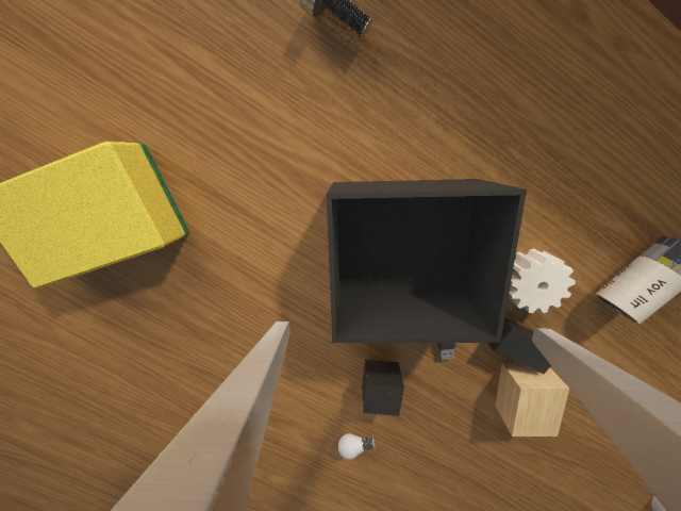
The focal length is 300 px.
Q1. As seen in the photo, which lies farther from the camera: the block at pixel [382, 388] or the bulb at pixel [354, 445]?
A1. bulb

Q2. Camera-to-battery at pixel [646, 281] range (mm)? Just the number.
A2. 219

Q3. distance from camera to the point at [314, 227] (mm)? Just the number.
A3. 242

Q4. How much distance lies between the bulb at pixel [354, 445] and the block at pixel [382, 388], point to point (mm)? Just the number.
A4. 89

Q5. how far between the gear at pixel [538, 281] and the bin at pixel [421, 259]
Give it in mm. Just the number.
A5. 88

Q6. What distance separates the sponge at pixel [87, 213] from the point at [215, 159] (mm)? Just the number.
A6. 93

